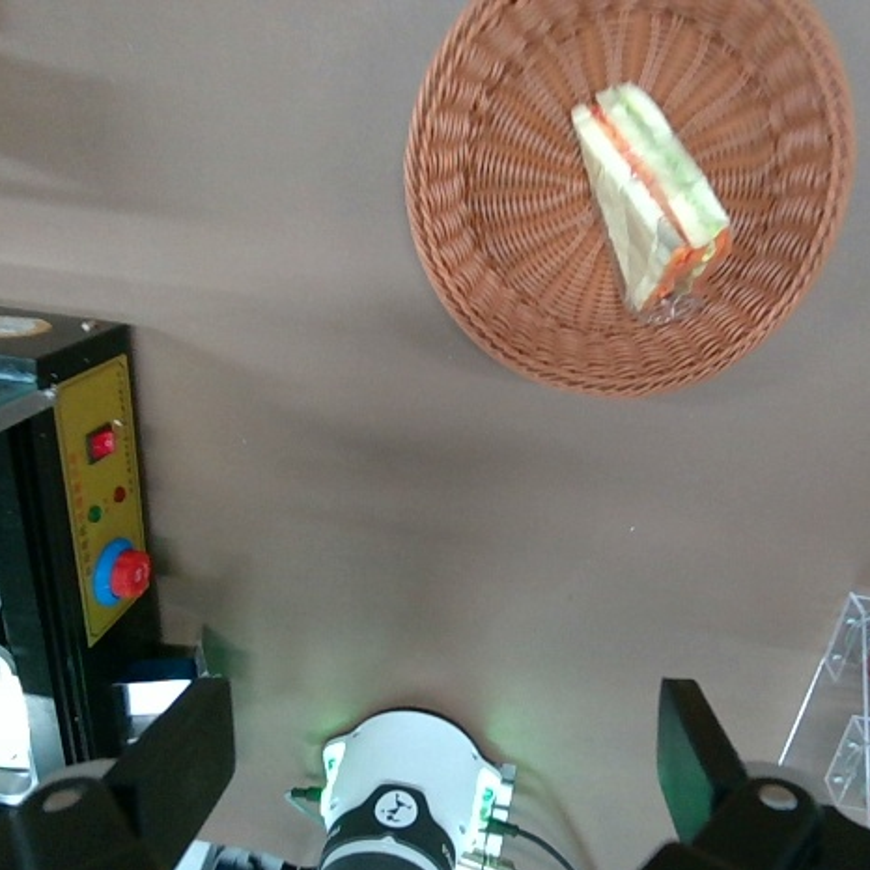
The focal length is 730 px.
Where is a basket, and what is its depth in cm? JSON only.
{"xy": [519, 280], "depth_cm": 55.6}
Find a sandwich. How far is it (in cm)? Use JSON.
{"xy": [650, 195], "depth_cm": 44.4}
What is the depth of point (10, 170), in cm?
56.5
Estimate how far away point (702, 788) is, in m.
0.116
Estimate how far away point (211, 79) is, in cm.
52.7
